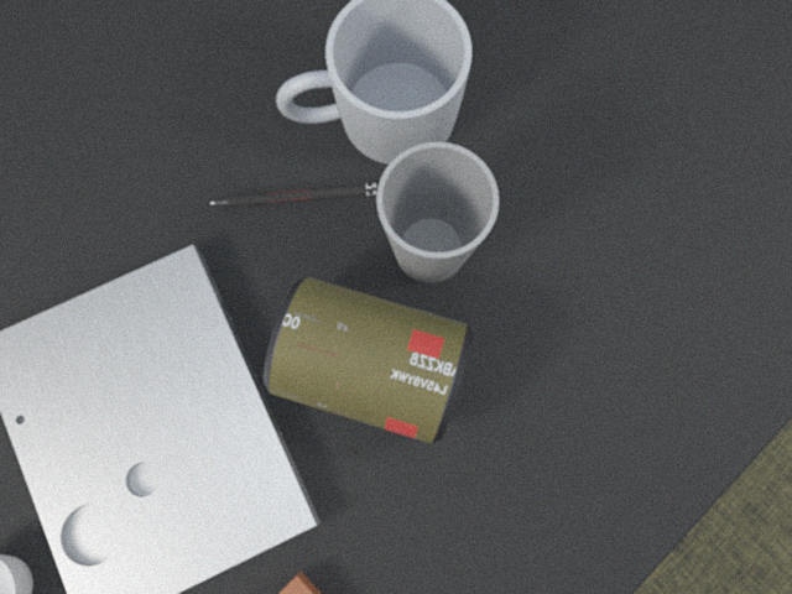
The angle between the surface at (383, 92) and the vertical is 90°.
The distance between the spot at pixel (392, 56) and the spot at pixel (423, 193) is 4.6 in.
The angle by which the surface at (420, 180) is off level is 84°.
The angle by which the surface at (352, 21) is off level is 88°.
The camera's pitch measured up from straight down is 12°.
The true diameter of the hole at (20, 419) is 0.2 in.
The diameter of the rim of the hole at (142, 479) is 0.8 in.
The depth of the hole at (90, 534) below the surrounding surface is 0.3 in.
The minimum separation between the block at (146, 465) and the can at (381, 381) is 0.4 in.
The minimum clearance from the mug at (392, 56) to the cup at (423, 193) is 1.1 in.
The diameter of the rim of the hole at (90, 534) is 1.4 in.
